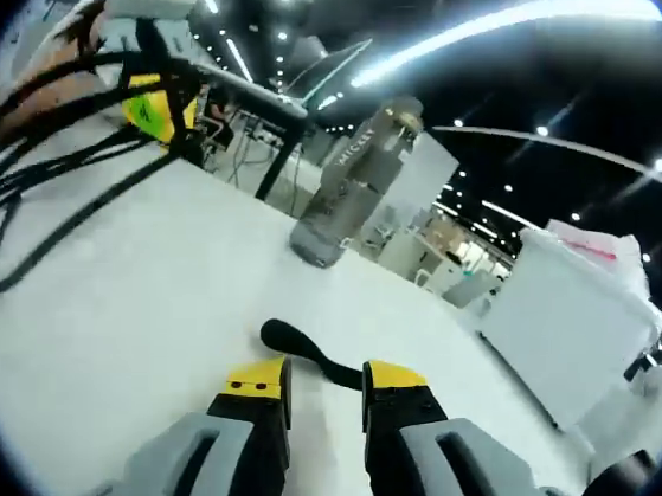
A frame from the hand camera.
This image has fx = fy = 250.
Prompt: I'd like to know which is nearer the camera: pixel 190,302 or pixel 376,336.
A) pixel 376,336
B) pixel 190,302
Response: B

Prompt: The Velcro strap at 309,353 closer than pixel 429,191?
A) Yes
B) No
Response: A

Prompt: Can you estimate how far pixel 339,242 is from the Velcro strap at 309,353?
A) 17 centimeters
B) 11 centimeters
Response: A

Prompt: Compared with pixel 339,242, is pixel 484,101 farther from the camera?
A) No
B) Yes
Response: B

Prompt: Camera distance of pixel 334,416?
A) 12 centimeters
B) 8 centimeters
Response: A

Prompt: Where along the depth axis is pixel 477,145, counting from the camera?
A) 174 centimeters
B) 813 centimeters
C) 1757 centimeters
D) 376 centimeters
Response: D

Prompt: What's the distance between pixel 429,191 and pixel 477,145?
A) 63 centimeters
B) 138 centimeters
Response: B

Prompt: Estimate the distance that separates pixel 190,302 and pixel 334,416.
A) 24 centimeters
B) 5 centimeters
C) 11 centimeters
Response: C

